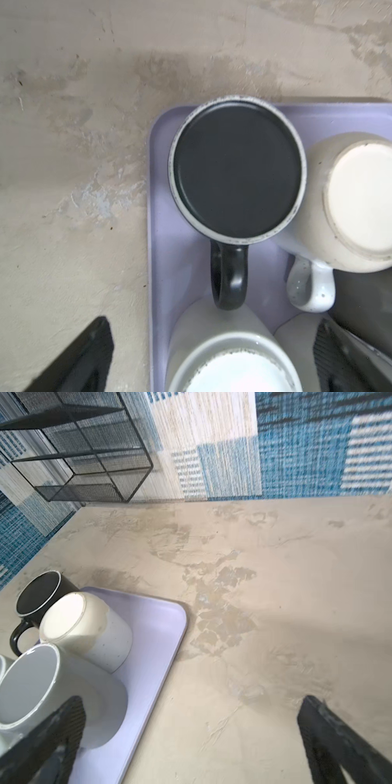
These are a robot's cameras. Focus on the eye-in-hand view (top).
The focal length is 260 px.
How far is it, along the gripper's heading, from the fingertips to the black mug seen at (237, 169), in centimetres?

7.3 centimetres

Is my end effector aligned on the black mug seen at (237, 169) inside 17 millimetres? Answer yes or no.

no

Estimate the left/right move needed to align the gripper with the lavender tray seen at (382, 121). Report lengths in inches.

right by 6.9 inches

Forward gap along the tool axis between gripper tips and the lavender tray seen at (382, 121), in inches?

8.0 inches

